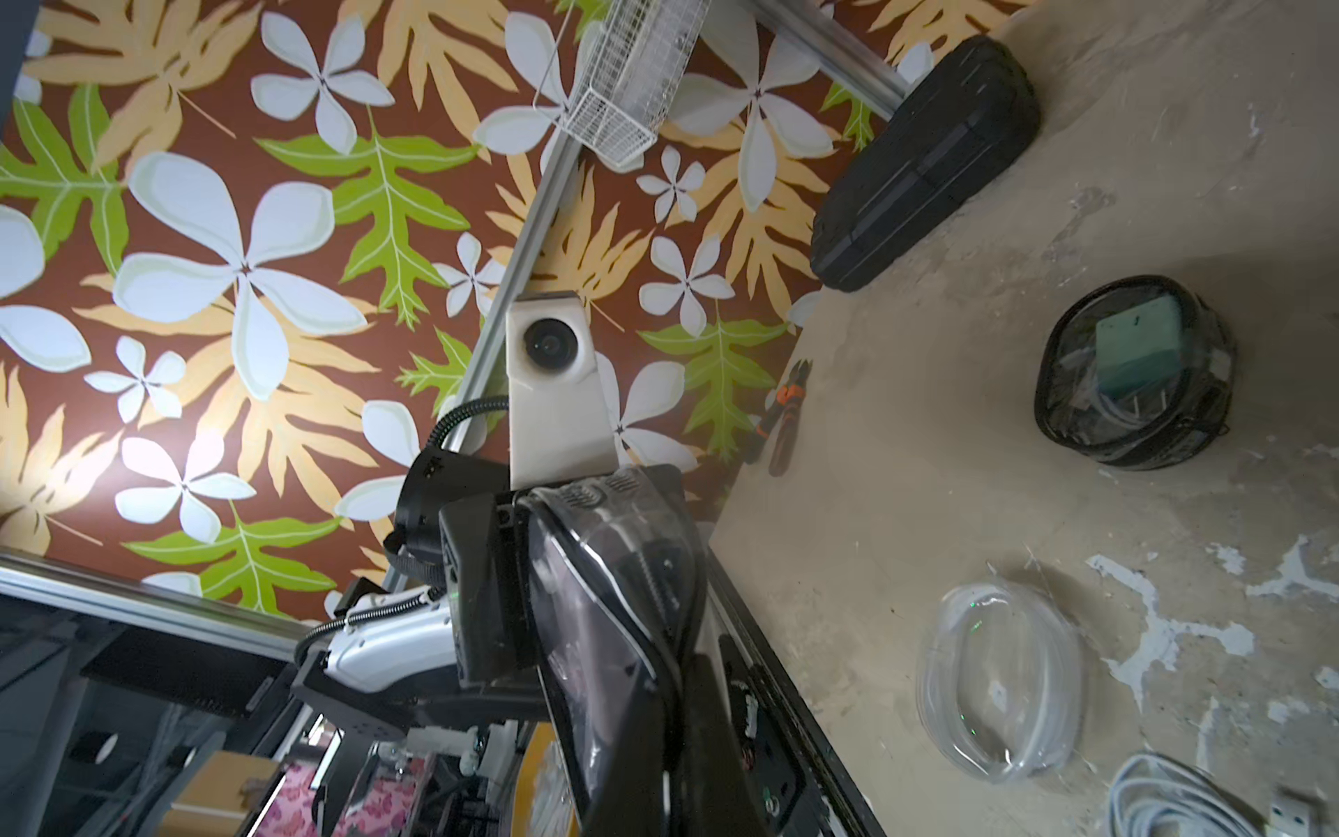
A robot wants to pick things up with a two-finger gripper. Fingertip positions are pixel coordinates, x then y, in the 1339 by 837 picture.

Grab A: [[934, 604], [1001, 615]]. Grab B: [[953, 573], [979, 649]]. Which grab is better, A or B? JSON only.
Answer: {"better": "B", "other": "slips"}

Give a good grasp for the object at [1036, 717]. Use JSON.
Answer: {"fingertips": [[976, 555], [981, 660]]}

